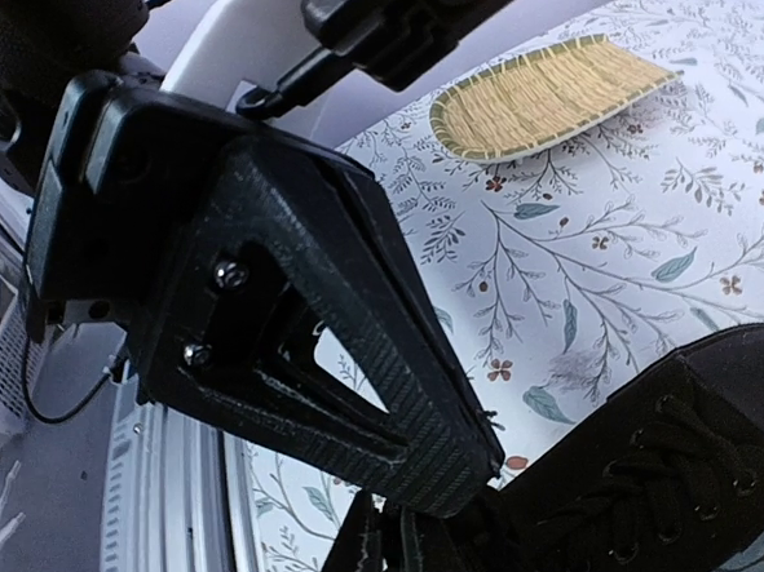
Q1. Swinging the camera right or left: which one points it more at the shoe located at (676, 474)?
A1. right

Q2. If the shoe located at (676, 474) is the target, which direction of camera turn would correct the aim, right or left?
A2. right

